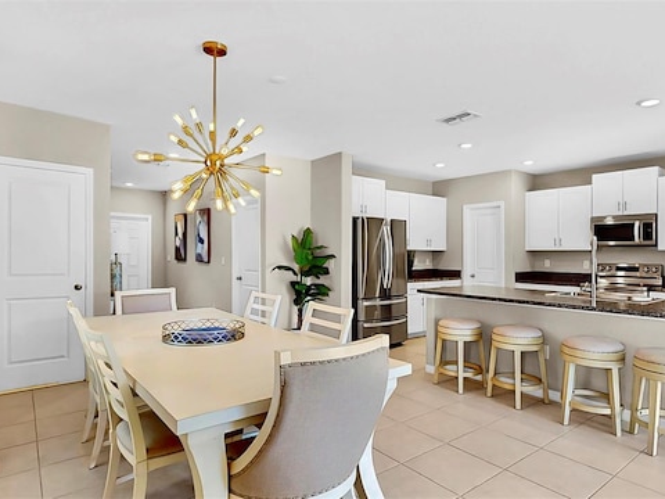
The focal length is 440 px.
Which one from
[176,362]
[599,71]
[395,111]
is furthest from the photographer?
[395,111]

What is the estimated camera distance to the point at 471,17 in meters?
2.25

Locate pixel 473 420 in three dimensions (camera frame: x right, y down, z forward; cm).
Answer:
(102, 124, 317)

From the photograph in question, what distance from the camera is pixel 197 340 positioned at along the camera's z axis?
2426 millimetres

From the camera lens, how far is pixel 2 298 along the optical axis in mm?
3789

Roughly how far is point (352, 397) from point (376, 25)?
191 centimetres

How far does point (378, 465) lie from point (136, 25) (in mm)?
2758

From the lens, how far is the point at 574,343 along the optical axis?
3.06 meters

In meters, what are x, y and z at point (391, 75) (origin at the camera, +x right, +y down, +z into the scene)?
(0.40, -1.17, 2.99)

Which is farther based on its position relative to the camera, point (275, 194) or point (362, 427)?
point (275, 194)

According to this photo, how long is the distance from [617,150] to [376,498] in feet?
15.5

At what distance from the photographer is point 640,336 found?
10.0 feet

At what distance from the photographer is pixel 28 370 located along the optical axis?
391 centimetres

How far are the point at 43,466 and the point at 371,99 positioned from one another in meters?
3.19

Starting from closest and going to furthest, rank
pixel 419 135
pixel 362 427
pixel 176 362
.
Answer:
pixel 362 427 → pixel 176 362 → pixel 419 135

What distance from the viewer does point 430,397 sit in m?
3.69

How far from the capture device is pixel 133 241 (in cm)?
849

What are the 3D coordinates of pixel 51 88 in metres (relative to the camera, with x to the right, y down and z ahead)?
(-2.05, -1.18, 3.34)

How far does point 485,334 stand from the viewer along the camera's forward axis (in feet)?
13.2

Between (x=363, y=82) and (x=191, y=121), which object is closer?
(x=363, y=82)

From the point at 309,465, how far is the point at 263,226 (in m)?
4.04

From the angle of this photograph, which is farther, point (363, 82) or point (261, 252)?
point (261, 252)

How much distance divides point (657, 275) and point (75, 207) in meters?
6.21
